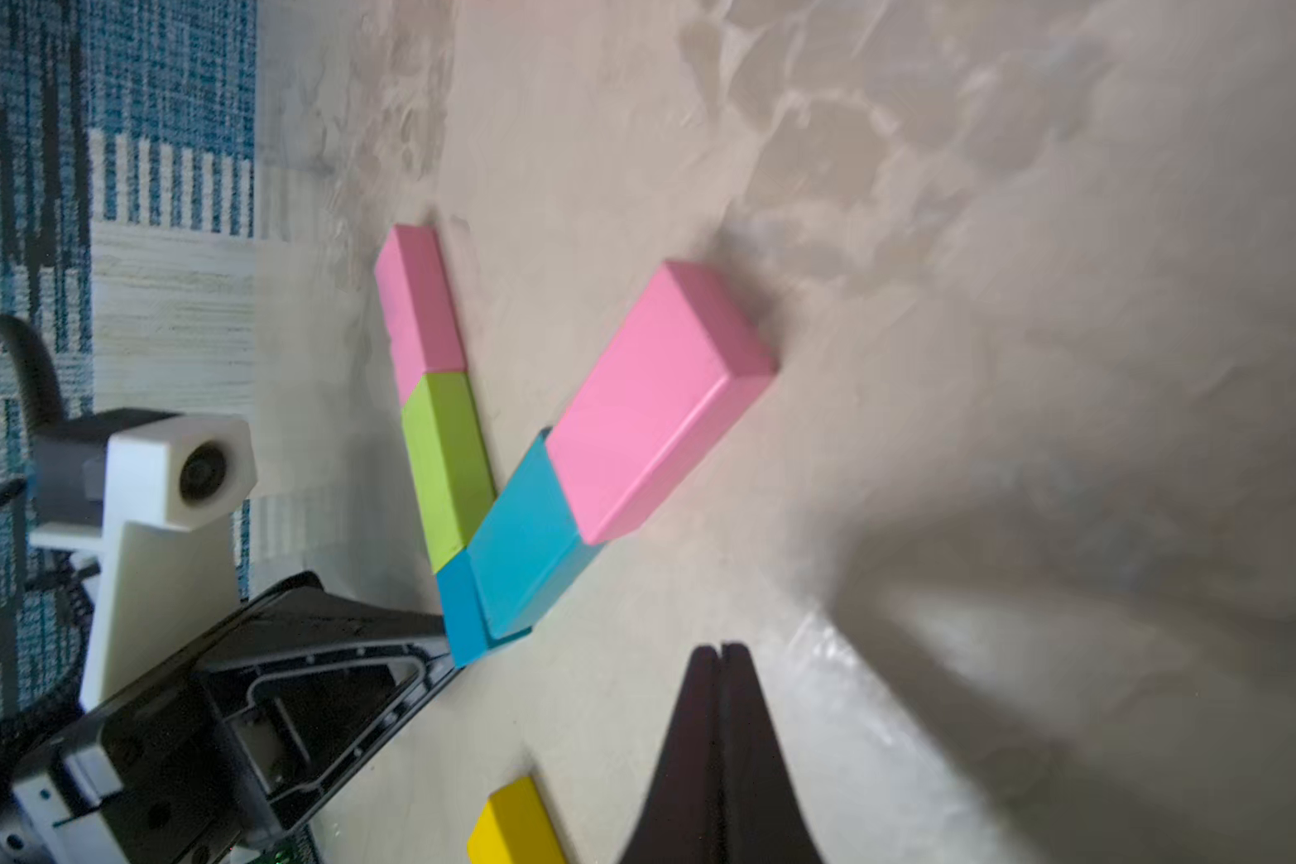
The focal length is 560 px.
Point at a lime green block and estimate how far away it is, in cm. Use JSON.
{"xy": [453, 478], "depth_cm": 18.6}
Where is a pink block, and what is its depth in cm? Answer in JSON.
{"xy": [684, 367], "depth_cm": 11.0}
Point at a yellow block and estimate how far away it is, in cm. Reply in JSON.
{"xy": [513, 837], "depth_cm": 16.7}
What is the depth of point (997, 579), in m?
0.09
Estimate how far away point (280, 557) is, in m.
0.43
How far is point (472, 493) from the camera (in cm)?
18.7
